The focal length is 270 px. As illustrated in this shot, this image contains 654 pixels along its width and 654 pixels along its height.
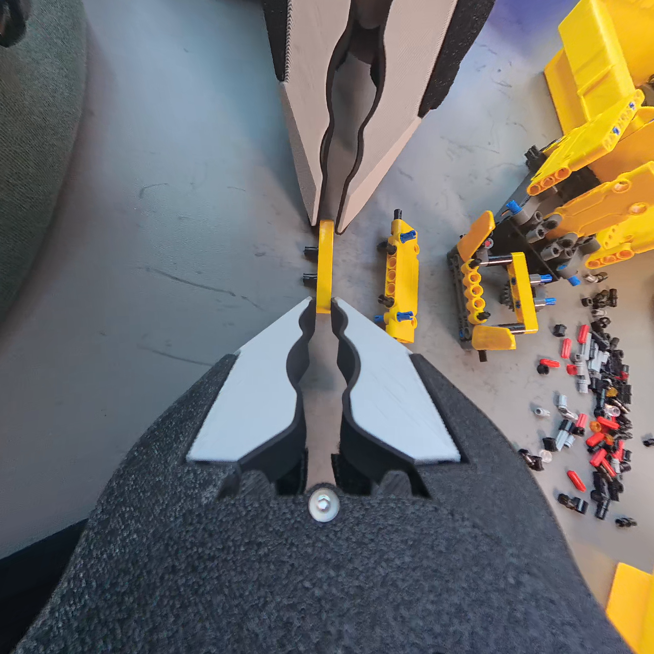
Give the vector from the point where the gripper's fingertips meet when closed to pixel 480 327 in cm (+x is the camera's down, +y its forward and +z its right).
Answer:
(1.5, 0.9, 9.0)

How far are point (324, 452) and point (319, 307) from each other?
0.255ft

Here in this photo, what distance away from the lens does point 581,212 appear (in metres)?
0.17

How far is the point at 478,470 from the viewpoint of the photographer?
0.06 meters

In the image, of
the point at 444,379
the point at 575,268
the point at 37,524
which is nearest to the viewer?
the point at 444,379

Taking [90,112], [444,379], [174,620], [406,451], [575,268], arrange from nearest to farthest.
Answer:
[174,620] → [406,451] → [444,379] → [90,112] → [575,268]

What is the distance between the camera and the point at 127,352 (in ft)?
0.41

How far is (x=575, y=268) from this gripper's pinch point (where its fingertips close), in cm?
17.1

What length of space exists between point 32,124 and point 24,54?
2.2cm

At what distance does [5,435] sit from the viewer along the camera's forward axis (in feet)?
0.35

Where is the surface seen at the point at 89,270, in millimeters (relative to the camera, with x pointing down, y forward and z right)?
(-26, 125, -108)

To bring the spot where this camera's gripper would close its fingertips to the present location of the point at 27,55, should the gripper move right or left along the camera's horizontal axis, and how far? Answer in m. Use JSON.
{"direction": "left", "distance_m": 0.110}

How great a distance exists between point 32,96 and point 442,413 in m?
0.18

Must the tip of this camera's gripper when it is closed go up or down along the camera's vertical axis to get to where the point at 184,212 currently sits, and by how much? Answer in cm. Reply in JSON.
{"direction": "up", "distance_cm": 4.5}

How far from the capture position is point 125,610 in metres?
0.04

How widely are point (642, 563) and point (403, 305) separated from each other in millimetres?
278

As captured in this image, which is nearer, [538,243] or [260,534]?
[260,534]

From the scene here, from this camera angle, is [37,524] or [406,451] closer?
[406,451]

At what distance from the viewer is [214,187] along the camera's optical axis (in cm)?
14.9

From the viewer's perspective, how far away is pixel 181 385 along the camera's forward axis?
0.13m

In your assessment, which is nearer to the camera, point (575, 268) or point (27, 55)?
point (27, 55)

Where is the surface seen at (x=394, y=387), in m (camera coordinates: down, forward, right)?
(0.018, 0.082, 0.020)

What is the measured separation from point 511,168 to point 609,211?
0.10m

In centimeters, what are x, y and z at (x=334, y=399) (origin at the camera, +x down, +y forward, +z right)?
(4.0, 15.2, 0.4)

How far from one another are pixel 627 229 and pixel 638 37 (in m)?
0.24

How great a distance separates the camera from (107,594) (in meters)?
0.04

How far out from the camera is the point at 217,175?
0.15 metres
